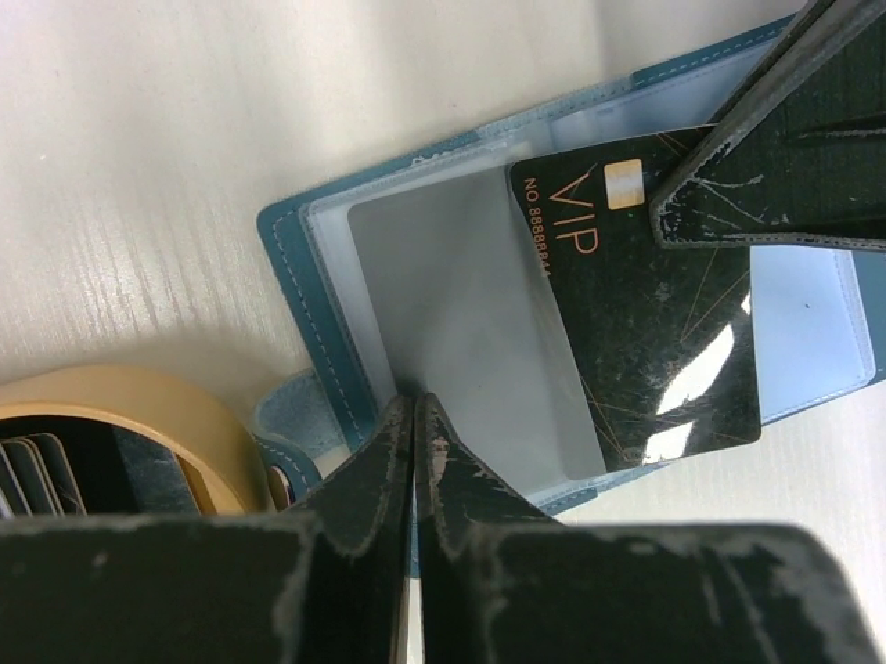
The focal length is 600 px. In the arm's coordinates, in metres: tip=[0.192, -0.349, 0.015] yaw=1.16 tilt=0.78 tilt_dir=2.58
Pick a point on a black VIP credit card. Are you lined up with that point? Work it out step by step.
Black VIP credit card: at (655, 303)
Going straight down, the gripper lands at: (409, 401)
Offset right in the picture ~ 0.061 m
Offset up in the picture ~ 0.025 m
Picture right, in the arm's axes = (cos(yaw), sin(yaw)) = (cos(1.16), sin(1.16)) = (0.399, 0.917)
Picture up, in the arm's axes = (-sin(yaw), cos(yaw)) = (-0.917, 0.399)
Move = offset right * picture right + offset up * picture up = 0.061 * (0.399, 0.917) + 0.025 * (-0.917, 0.399) = (0.001, 0.066) m
New position = tip + move = (0.192, -0.349) + (0.001, 0.066) = (0.193, -0.283) m
Distance to move = sqrt(0.001**2 + 0.066**2) = 0.066 m
Lined up (within 0.02 m)? 0.066 >= 0.02, so no
